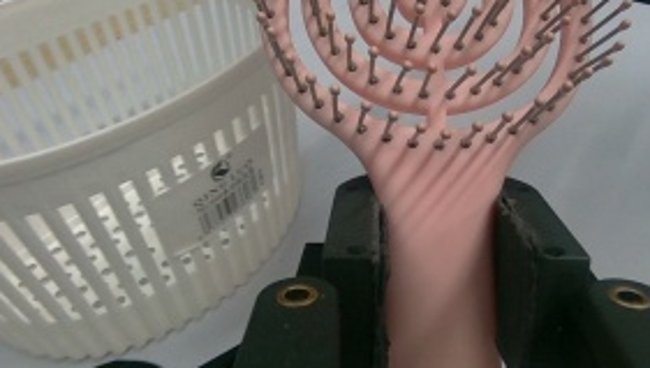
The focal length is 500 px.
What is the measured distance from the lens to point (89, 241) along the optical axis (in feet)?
0.539

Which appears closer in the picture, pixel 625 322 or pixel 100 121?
pixel 625 322

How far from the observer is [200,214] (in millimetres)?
177

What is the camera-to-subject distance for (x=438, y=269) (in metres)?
0.086

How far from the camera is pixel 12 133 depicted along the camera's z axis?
0.226m

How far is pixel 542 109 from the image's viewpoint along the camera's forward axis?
8.2cm

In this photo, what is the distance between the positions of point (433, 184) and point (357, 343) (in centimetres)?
2.9

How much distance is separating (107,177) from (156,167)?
0.014 m

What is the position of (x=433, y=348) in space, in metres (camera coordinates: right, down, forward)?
(0.019, 0.028, 0.085)

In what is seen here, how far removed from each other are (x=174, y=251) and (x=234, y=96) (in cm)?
5.7

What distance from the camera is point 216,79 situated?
0.156 m

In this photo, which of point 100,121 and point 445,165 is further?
point 100,121

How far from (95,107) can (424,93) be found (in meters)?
0.212

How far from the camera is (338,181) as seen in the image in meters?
0.274

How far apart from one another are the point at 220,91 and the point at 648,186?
0.231 metres

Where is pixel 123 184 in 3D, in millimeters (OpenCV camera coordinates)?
(-60, 0, 161)

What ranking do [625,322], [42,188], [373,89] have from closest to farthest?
[625,322]
[373,89]
[42,188]

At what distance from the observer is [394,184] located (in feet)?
0.285

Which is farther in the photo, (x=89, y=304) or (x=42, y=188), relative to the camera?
(x=89, y=304)

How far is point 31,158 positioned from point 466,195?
108mm

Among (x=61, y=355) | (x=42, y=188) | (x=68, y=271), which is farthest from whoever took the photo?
(x=61, y=355)

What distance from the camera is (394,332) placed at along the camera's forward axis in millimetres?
88

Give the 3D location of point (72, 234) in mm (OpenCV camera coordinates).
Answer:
(-72, 15, 156)
